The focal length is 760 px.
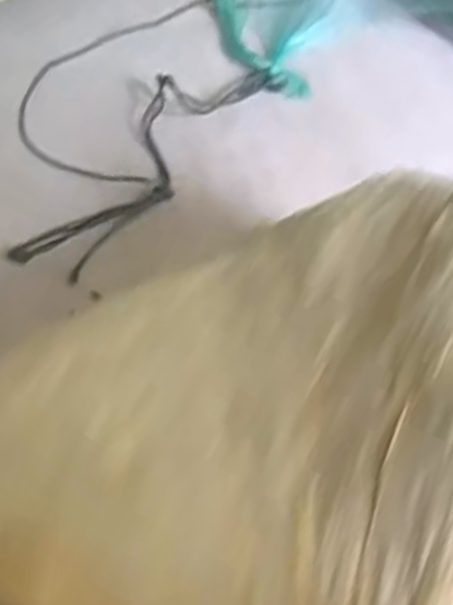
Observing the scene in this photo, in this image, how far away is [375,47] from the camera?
758 mm

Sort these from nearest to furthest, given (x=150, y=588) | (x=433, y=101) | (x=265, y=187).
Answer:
(x=150, y=588)
(x=265, y=187)
(x=433, y=101)

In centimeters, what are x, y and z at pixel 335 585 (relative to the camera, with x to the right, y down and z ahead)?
(4.7, 12.2, 32.6)

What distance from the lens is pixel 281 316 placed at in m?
0.416

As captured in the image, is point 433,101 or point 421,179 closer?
point 421,179

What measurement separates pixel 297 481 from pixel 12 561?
13.8 centimetres

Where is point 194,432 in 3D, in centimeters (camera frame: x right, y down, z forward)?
(-1.7, 6.7, 38.7)

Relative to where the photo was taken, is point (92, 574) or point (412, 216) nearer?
point (92, 574)

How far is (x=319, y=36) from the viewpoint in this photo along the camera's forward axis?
75.6 cm

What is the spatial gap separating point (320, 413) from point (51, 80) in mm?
449

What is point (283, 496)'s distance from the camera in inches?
14.05

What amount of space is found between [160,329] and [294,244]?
0.287ft

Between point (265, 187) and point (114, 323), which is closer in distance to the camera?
point (114, 323)

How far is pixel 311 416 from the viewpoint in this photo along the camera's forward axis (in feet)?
1.241

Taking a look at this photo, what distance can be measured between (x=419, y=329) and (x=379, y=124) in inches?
14.67

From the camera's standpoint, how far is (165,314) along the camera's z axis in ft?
1.408

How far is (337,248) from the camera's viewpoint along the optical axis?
42.2 centimetres

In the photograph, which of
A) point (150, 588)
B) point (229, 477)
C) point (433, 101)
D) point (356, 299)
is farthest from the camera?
point (433, 101)

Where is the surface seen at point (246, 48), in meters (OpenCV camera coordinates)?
(0.016, -0.230, 0.723)

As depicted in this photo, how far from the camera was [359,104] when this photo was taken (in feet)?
2.347

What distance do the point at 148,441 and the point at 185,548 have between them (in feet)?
0.214

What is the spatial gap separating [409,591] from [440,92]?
54.1 centimetres

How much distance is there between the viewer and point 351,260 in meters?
0.416
